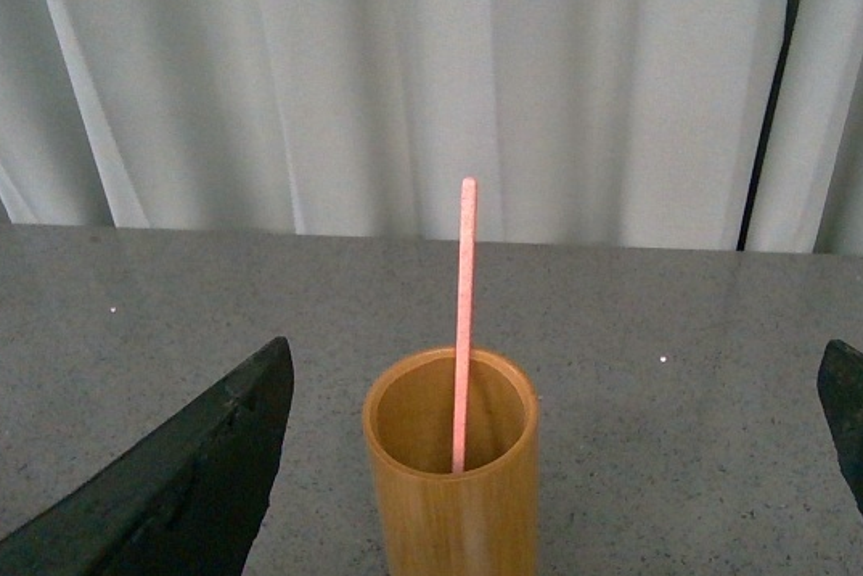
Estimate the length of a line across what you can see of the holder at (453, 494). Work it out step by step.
Real size ≈ 7.4 cm
Edges: (372, 469), (537, 469)
Size in pixels = 537 - 372 = 165 px
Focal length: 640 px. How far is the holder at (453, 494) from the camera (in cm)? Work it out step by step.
Distance = focal length * real size / size in pixels = 640 * 7.4 / 165 = 28.7 cm
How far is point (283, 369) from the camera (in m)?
0.10
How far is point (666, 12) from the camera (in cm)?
52.9
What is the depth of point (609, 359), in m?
0.51
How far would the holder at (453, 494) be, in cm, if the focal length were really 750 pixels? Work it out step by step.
Distance = focal length * real size / size in pixels = 750 * 7.4 / 165 = 33.6 cm
